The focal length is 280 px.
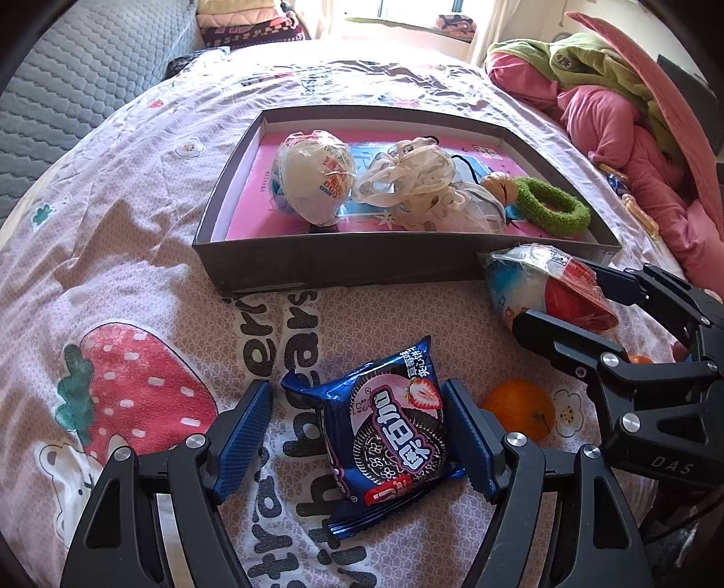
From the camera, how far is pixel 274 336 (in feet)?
0.411

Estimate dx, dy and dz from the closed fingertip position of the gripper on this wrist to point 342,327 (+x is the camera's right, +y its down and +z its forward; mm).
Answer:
(-7, -27, 2)

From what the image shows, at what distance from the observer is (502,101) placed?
1.503 feet

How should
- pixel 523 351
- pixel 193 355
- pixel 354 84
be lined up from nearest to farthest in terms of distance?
pixel 193 355
pixel 523 351
pixel 354 84

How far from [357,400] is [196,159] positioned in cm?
26.9

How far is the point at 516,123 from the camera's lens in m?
0.376

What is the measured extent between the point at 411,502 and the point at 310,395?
0.062 m

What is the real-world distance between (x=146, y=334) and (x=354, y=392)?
107mm

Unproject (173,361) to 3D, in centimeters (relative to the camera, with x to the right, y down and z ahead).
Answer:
(-8.5, 2.4, 10.8)

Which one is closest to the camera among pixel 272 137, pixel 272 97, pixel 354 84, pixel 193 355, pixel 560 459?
pixel 560 459

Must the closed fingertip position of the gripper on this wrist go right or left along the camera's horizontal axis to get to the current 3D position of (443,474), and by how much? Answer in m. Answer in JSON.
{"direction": "right", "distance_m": 0.034}

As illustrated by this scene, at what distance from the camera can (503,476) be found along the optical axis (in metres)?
0.061

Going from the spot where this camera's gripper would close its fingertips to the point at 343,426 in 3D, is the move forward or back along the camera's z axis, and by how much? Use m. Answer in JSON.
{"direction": "back", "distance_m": 0.033}

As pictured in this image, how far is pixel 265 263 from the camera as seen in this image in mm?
129

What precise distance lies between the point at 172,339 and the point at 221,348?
0.028m

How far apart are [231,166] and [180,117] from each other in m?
0.264

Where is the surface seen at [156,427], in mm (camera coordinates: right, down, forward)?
(-89, 52, 92)

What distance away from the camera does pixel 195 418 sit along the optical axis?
100 mm

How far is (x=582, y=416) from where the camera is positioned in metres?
0.119

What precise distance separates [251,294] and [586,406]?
0.691 ft

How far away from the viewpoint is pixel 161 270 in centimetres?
15.1

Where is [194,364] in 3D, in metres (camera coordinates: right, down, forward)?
(-0.075, 0.025, 0.111)

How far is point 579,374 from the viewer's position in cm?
8.1

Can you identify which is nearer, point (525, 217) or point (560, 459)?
point (560, 459)

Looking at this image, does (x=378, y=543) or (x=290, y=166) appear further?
(x=290, y=166)

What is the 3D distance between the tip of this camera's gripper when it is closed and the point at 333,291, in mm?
48

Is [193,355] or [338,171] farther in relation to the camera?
[338,171]
